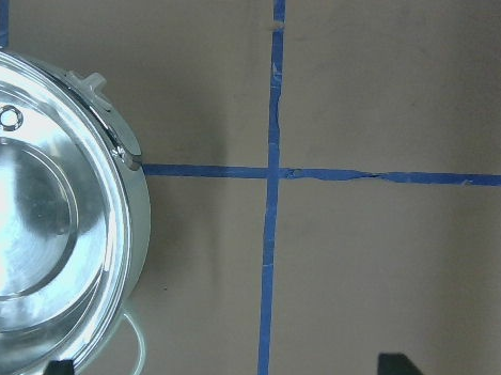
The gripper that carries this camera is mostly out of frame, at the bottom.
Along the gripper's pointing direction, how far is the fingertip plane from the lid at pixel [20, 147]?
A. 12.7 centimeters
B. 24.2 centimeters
B
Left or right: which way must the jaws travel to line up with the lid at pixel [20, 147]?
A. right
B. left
B
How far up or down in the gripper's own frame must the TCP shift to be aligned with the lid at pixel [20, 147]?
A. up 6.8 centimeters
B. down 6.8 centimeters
A
